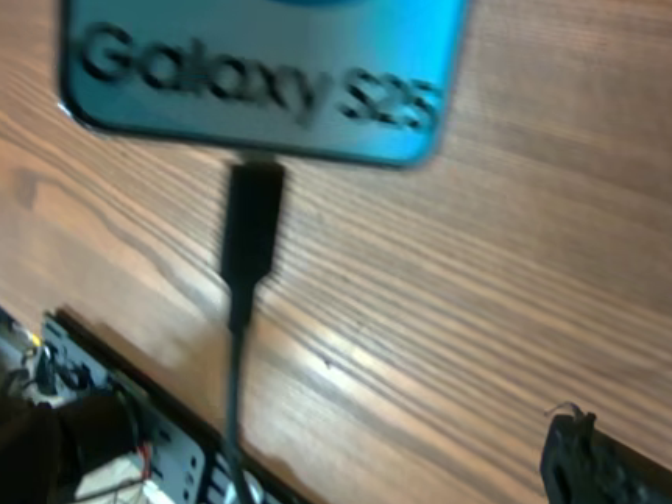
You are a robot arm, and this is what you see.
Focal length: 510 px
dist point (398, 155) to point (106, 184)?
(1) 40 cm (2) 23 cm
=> 1
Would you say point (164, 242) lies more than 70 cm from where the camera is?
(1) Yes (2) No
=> 2
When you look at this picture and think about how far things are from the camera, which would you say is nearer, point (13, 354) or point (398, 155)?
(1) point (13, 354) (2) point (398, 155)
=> 2
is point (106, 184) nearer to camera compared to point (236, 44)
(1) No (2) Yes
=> 1
